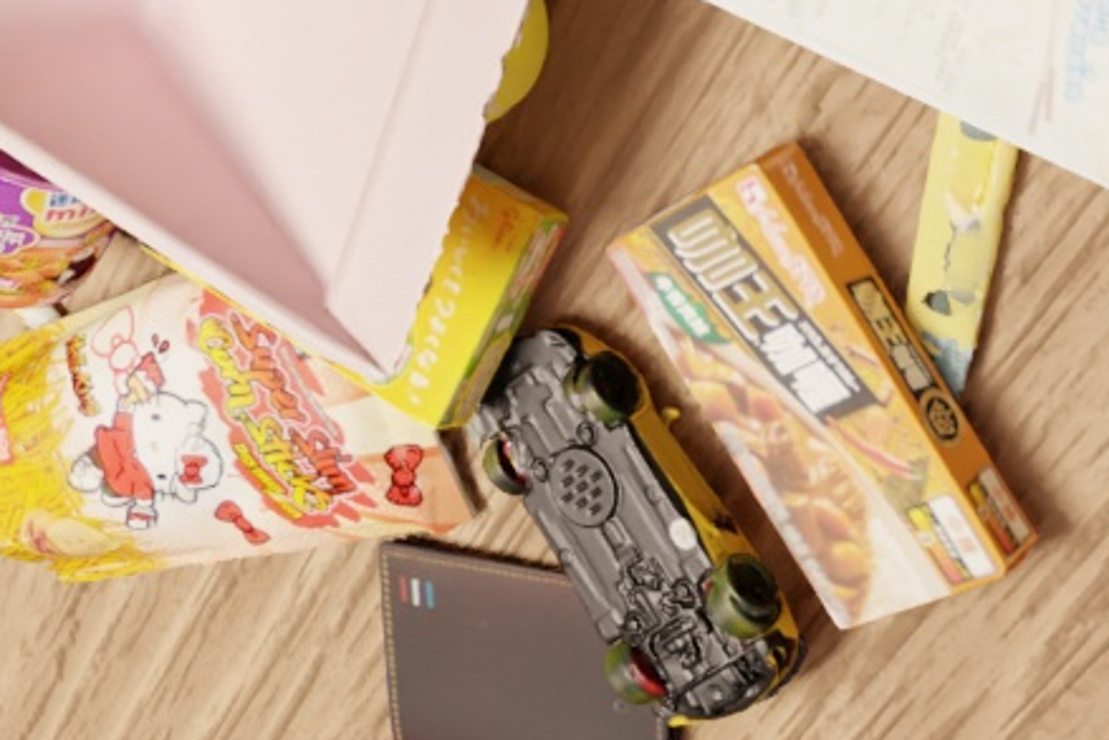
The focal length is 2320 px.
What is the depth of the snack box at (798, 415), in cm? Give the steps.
Edges: (694, 192), (945, 598)
Real size: about 15.7 cm
Size in pixels = sqrt((945 - 694)^2 + (598 - 192)^2) = 477 px
Distance from the camera = focal length * real size / size in pixels = 2320 * 15.7 / 477 = 76.4 cm
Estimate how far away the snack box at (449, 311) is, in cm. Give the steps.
Edges: (508, 182), (387, 403)
Real size: about 9.1 cm
Size in pixels = sqrt((508 - 387)^2 + (403 - 182)^2) = 252 px
Distance from the camera = focal length * real size / size in pixels = 2320 * 9.1 / 252 = 83.8 cm
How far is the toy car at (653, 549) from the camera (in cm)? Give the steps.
Edges: (512, 345), (744, 711)
Real size: about 15.3 cm
Size in pixels = sqrt((744 - 512)^2 + (711 - 345)^2) = 433 px
Distance from the camera = focal length * real size / size in pixels = 2320 * 15.3 / 433 = 82.0 cm
